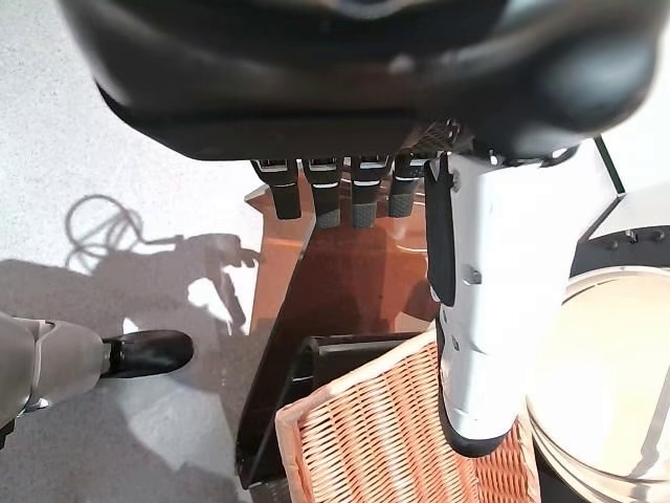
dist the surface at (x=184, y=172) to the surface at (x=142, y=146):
6.9 cm
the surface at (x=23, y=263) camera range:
43.3 cm
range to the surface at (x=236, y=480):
51.2 cm
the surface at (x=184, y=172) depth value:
54.9 cm
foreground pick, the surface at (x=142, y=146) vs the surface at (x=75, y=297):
The surface at (x=75, y=297)
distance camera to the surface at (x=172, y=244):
52.4 cm
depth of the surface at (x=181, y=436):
48.7 cm
